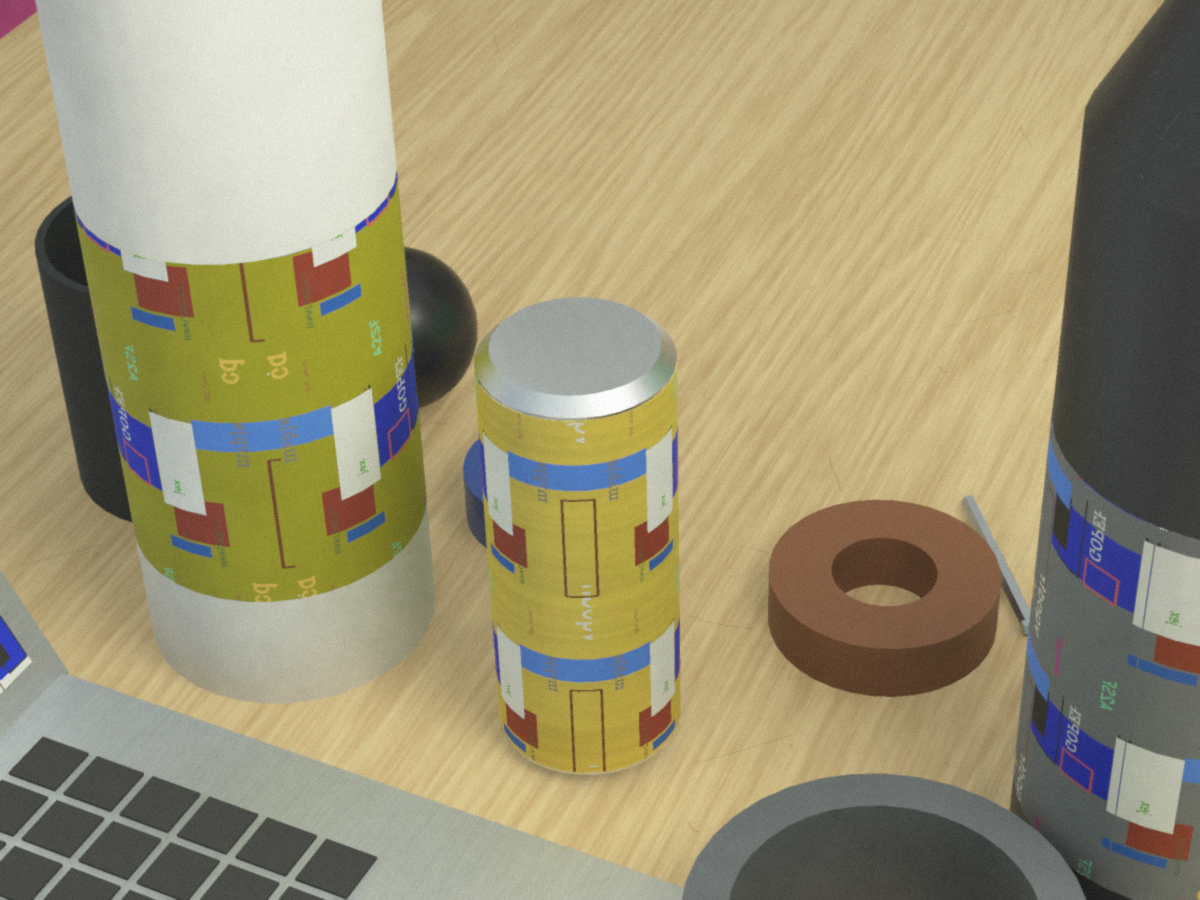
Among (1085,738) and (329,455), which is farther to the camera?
(329,455)

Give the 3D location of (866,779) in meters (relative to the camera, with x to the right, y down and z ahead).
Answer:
(0.068, 0.084, 0.615)

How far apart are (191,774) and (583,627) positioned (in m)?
0.122

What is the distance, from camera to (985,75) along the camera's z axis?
1009 mm

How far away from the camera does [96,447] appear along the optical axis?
772 millimetres

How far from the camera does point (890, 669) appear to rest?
70.2 centimetres

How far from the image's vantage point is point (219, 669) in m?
0.710

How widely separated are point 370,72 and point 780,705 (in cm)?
22.4

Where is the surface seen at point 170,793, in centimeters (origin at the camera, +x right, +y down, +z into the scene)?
(-11.9, 9.6, 66.7)

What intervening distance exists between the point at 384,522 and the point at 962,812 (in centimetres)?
19.1

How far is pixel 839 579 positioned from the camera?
74.0 cm

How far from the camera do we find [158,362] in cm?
64.4

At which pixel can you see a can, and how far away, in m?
[582, 531], 0.627 m

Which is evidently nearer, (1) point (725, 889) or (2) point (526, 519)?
(1) point (725, 889)

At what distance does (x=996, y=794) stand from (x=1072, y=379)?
0.182 metres

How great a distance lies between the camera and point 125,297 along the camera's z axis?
2.089 ft

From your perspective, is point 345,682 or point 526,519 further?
point 345,682

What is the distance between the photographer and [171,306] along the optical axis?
630 millimetres
